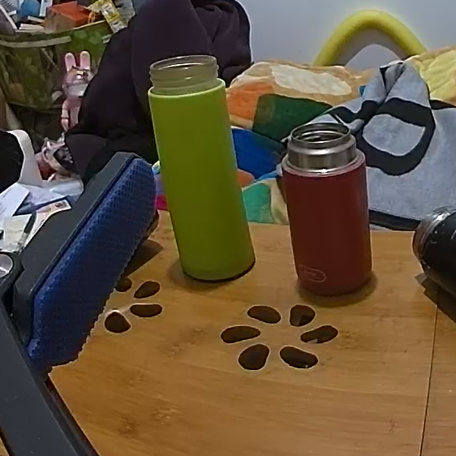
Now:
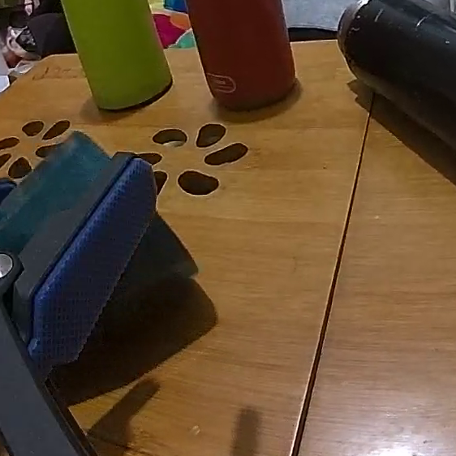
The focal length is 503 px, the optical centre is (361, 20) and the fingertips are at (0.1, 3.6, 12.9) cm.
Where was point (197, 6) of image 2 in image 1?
[297, 215]
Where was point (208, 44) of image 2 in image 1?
[303, 244]
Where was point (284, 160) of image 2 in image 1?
[370, 343]
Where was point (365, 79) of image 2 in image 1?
[432, 277]
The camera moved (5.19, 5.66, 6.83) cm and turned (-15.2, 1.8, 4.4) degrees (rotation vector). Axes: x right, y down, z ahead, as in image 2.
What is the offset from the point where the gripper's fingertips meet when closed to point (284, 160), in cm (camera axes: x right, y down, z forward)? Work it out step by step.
In image 1: (370, 343)
Lens distortion: too large to triangulate
Depth ~ 26.6 cm
Right of the camera ~ -4.2 cm
Down from the camera ~ 7.7 cm
Offset = (right, down, depth) - fingertips = (-4.2, 7.7, 26.6) - (0.1, 3.6, 12.9) = (-4.3, 4.1, 13.7) cm
Between the fingers? no
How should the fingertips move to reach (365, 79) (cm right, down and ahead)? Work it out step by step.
In image 1: (432, 277)
Lens distortion: too large to triangulate
Depth ~ 29.4 cm
Right of the camera = (x - centre x) * depth / focal length = (365 - 361) * 29.4 / 503 = 0.2 cm
Down from the camera = (y - centre y) * depth / focal length = (79 - 20) * 29.4 / 503 = 3.4 cm
Offset = (right, down, depth) - fingertips = (0.2, 3.4, 29.4) - (0.1, 3.6, 12.9) = (0.1, -0.2, 16.5) cm
Between the fingers? no
